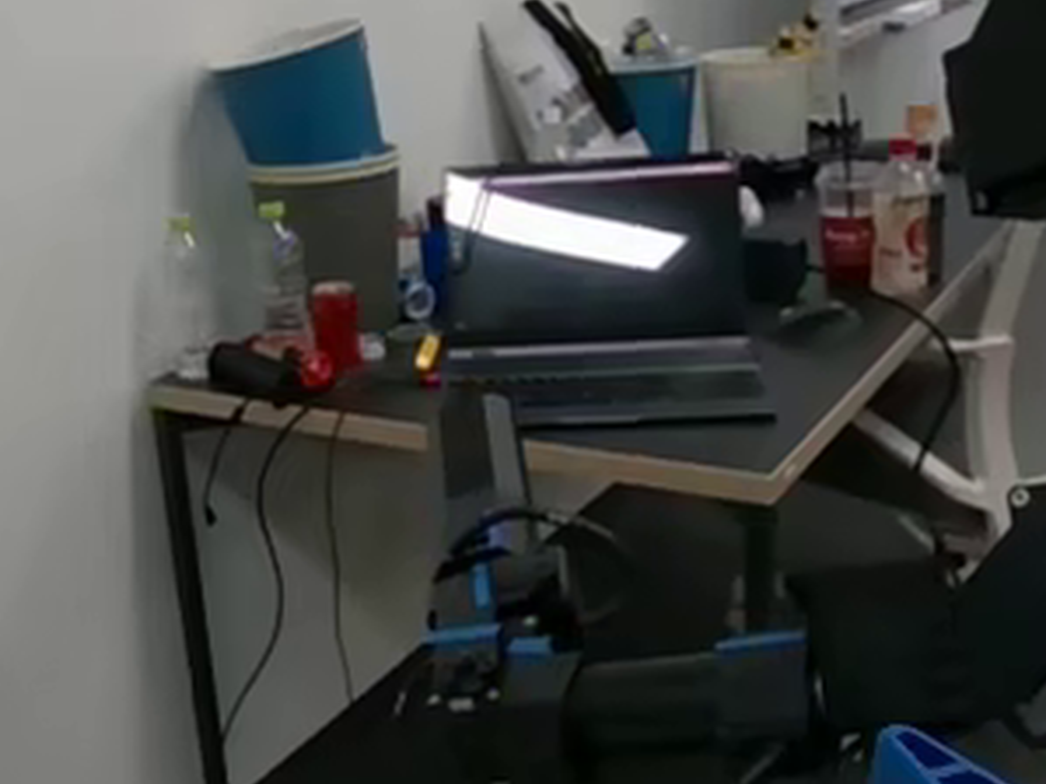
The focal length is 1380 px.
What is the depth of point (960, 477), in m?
1.903
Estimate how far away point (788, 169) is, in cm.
235.1
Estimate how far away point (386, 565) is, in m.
2.206
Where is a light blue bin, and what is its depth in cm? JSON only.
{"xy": [306, 92], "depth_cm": 169.7}
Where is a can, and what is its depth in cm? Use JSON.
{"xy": [337, 320], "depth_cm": 165.3}
